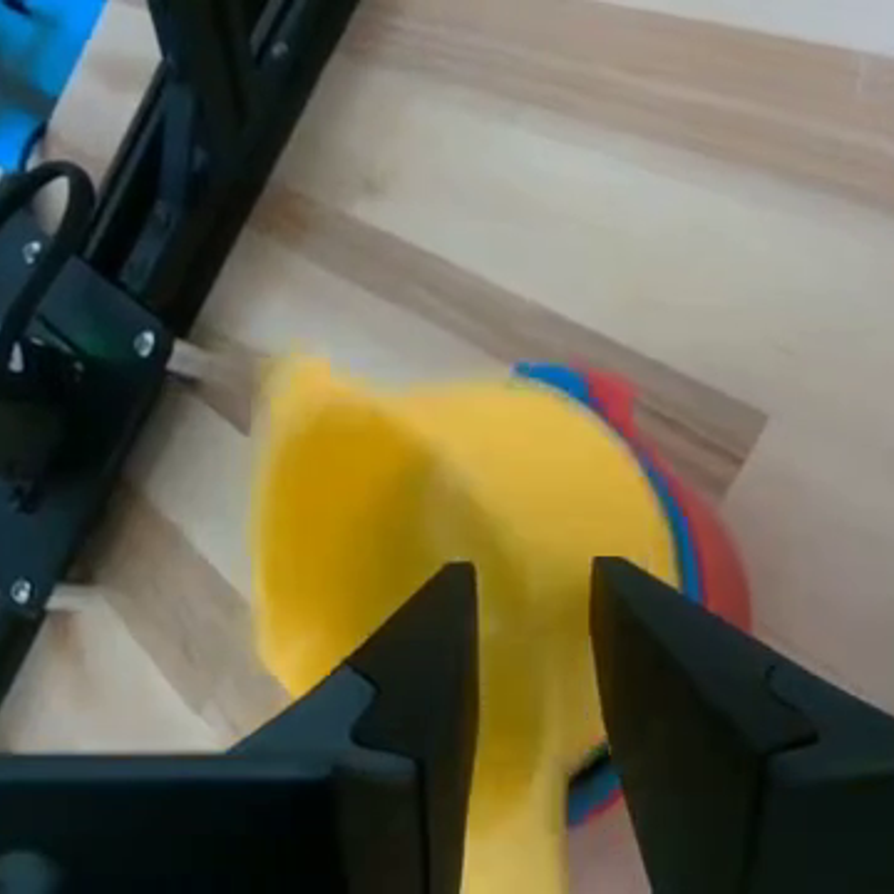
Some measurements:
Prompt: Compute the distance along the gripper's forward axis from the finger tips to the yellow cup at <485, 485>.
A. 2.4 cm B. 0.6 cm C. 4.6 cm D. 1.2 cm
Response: A

